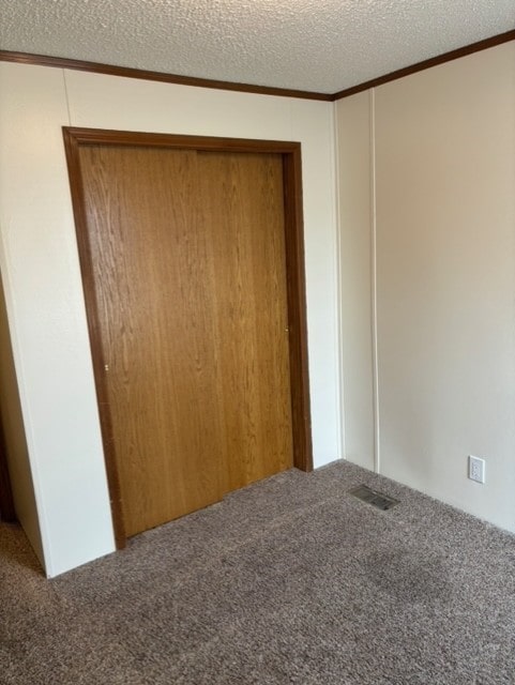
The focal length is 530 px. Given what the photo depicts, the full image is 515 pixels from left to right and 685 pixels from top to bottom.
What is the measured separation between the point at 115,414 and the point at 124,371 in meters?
0.22

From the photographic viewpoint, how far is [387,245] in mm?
2963

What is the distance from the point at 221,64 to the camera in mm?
2430

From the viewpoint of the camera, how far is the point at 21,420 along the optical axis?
7.64 feet

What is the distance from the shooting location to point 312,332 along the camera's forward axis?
10.8ft

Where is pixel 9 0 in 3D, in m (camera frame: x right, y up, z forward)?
(-0.80, 1.10, 1.69)

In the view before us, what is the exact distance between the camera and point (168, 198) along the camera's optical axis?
8.78ft

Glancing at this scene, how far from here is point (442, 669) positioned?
1818mm

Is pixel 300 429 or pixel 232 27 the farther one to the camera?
pixel 300 429

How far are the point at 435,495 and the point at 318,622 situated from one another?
117cm

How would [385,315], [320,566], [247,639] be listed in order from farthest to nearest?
[385,315], [320,566], [247,639]

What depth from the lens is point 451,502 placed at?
9.33ft

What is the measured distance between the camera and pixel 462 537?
2.56 metres

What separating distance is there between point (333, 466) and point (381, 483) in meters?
0.39

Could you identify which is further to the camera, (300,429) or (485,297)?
(300,429)

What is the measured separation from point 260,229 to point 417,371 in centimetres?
121

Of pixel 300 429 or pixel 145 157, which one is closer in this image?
pixel 145 157

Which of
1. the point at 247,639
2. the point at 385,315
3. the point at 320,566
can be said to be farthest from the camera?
the point at 385,315

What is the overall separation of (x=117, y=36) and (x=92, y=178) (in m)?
0.63

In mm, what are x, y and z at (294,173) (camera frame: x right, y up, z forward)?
(218, 981, 3059)

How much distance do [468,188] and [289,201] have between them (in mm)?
1033

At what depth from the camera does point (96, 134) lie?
2346 mm

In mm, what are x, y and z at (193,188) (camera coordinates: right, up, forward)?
(-337, 806, 2760)
